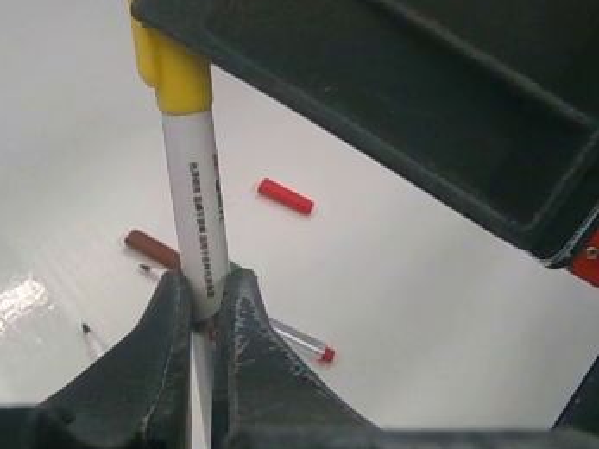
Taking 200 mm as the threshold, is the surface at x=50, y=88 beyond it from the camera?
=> yes
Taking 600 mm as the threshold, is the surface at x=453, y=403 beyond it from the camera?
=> no
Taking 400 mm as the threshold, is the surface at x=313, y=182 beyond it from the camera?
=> yes
